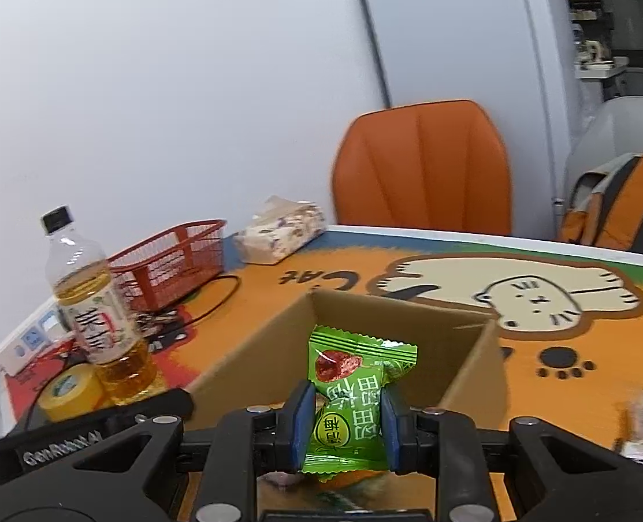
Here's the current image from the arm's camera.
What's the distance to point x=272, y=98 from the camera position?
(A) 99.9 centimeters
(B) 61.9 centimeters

A

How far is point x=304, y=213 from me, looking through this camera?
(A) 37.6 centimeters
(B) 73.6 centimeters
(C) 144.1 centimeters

B

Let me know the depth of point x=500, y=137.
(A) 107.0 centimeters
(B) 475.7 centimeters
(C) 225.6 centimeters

A

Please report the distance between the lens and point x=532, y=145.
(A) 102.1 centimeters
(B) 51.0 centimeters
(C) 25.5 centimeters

A

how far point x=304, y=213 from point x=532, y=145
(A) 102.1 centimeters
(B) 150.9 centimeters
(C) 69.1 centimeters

C

